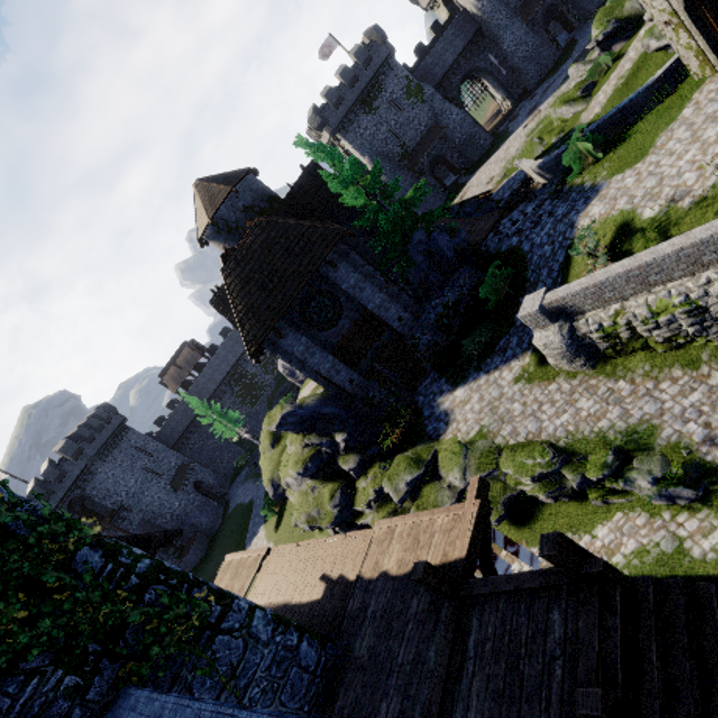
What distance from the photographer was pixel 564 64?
50.8 m

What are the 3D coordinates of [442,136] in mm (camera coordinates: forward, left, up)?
(57322, -9736, 25192)

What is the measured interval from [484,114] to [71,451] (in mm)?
71092

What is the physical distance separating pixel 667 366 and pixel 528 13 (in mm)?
55012

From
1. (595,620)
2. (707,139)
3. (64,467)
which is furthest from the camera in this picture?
(64,467)

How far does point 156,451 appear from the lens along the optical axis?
60.6m

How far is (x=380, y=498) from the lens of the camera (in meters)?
22.2

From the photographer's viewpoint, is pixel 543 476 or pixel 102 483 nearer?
pixel 543 476

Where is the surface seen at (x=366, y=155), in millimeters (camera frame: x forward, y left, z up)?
(57096, -1069, 22639)

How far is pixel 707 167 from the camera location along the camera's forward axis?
43.2ft

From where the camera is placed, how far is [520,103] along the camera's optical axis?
187 ft

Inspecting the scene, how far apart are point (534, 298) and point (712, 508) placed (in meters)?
8.31

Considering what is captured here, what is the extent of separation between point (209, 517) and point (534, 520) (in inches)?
1799

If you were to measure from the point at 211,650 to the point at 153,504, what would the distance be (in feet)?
160

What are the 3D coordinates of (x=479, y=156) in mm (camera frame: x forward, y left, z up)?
(57240, -14079, 23089)

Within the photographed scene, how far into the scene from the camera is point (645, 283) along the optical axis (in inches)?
538

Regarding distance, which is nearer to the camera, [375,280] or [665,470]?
[665,470]

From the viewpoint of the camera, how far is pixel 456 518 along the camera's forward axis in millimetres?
10539

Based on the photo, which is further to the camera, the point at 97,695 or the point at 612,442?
the point at 612,442

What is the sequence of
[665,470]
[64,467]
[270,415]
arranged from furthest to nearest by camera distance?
[64,467] → [270,415] → [665,470]

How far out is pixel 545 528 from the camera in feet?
52.7

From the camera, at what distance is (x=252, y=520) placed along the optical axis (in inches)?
1754

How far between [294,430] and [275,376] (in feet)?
126
